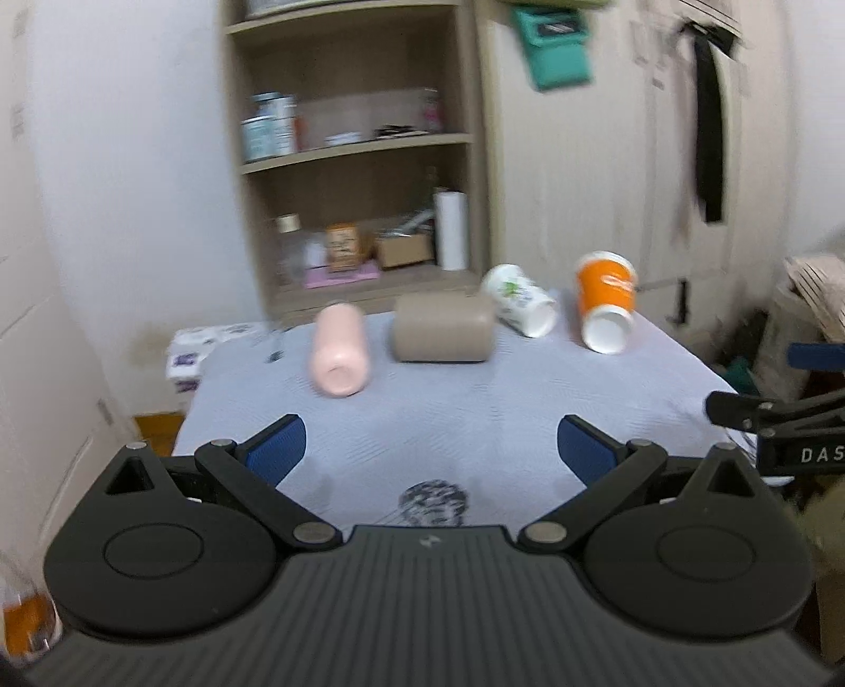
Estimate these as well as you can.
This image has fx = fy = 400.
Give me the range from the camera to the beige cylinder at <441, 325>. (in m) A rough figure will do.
0.40
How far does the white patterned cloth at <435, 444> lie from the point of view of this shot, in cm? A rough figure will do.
33
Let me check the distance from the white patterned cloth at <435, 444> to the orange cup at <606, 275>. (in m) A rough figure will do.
0.30
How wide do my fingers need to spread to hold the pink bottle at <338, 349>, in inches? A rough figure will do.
2
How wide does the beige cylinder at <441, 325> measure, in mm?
104
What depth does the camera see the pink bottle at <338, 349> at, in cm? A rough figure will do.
38
